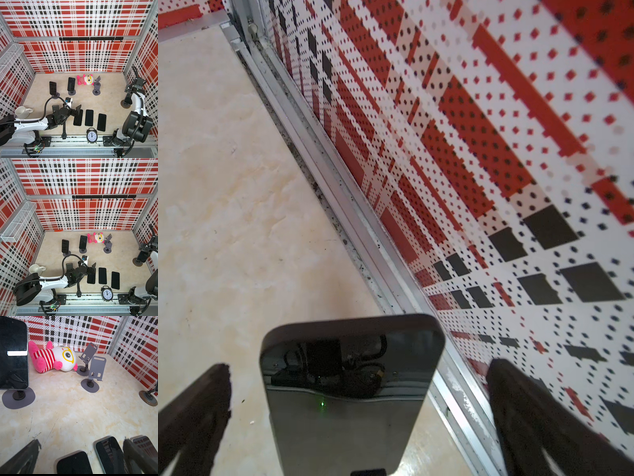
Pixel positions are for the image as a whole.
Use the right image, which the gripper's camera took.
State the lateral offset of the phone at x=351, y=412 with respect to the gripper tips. 0.3 centimetres left to line up with the phone at x=351, y=412.
